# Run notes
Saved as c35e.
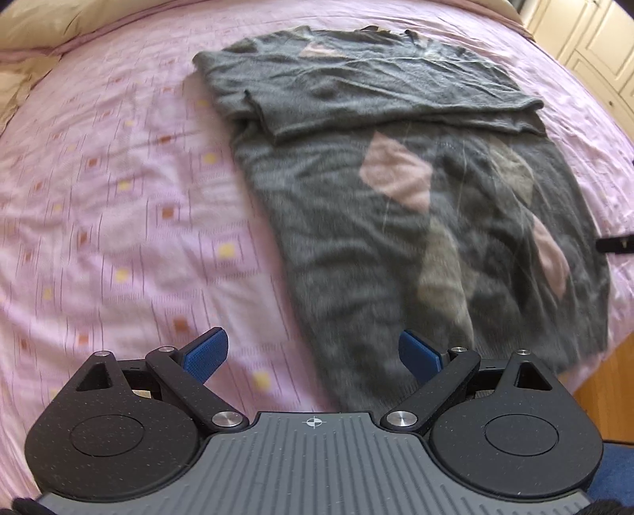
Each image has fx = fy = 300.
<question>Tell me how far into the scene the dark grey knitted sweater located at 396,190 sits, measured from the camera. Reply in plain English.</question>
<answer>Maybe 8.3 inches.</answer>
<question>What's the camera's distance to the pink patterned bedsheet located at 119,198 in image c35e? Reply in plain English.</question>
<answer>Its depth is about 8.1 inches.</answer>
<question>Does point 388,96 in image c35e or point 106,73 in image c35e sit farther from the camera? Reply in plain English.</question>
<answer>Point 106,73 in image c35e.</answer>
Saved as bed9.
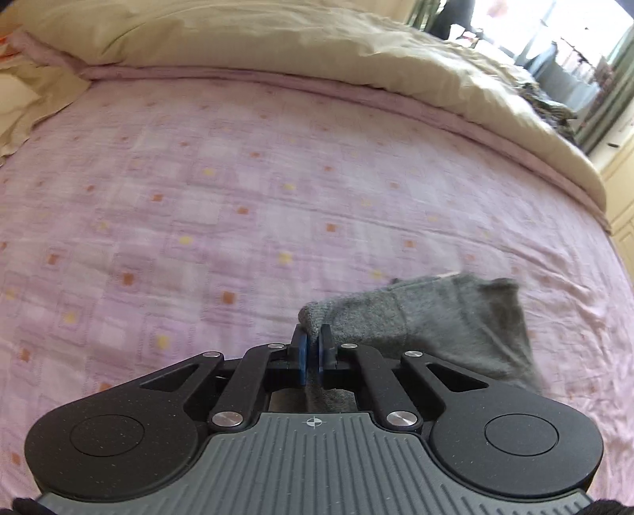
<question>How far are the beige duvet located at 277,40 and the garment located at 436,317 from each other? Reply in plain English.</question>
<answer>Looks like 17.2 inches.</answer>
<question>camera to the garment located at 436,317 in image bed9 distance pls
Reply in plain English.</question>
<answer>The depth is 7.0 inches.</answer>
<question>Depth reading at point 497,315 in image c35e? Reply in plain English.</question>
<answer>Around 7.4 inches.</answer>
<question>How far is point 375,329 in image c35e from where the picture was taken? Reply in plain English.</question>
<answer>Estimated at 7.0 inches.</answer>
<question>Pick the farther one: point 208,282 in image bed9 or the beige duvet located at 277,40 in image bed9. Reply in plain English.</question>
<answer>That would be the beige duvet located at 277,40 in image bed9.</answer>
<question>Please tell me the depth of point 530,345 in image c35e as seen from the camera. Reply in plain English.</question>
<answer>Looks like 7.3 inches.</answer>
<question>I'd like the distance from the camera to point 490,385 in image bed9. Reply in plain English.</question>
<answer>Roughly 2.6 inches from the viewpoint.</answer>
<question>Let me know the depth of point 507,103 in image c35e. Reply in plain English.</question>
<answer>It's roughly 10.9 inches from the lens.</answer>
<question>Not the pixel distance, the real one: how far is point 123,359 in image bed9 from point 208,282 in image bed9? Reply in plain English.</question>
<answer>~3.4 inches</answer>
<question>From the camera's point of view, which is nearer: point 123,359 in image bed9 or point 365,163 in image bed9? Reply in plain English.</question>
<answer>Going with point 123,359 in image bed9.</answer>
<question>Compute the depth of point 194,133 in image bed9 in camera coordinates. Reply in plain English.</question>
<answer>Point 194,133 in image bed9 sits about 11.9 inches away.</answer>
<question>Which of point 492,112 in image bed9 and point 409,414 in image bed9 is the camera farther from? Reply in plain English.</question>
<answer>It's point 492,112 in image bed9.</answer>
